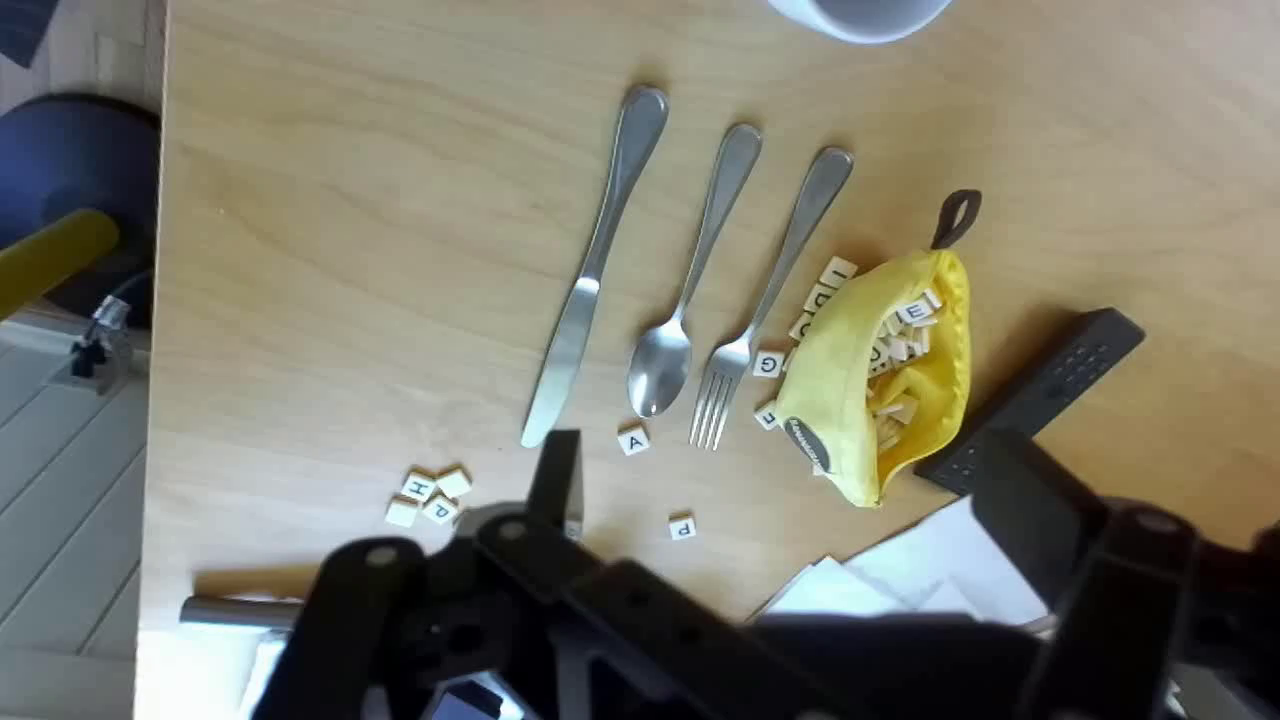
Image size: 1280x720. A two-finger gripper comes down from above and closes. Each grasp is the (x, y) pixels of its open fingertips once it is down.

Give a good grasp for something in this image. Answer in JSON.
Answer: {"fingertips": [[604, 380], [710, 363]]}

